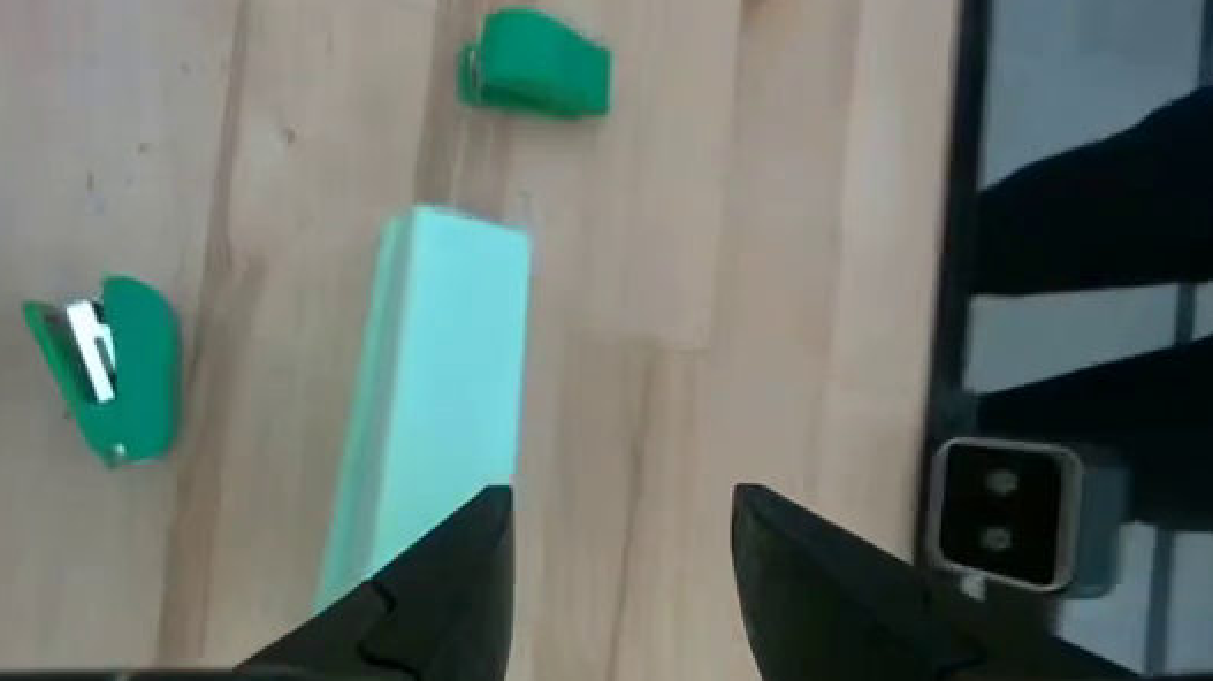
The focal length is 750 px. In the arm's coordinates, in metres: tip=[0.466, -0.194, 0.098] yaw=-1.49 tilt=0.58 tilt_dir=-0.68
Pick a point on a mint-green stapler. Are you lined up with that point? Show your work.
Mint-green stapler: at (424, 408)
Where the gripper would land: (441, 473)
Error right in the image ~ -0.016 m
Error up in the image ~ 0.016 m
Image right, in the arm's axes = (cos(yaw), sin(yaw)) = (cos(-1.49), sin(-1.49)) = (0.081, -0.997)
Image up, in the arm's axes = (-sin(yaw), cos(yaw)) = (0.997, 0.081)
Move = error right * image right + error up * image up = -0.016 * (0.081, -0.997) + 0.016 * (0.997, 0.081) = (0.015, 0.017) m
Target = tip + move = (0.466, -0.194) + (0.015, 0.017) = (0.481, -0.177) m
Distance to move = sqrt(0.015**2 + 0.017**2) = 0.023 m
Lined up (within 0.02 m)? 0.023 >= 0.02, so no
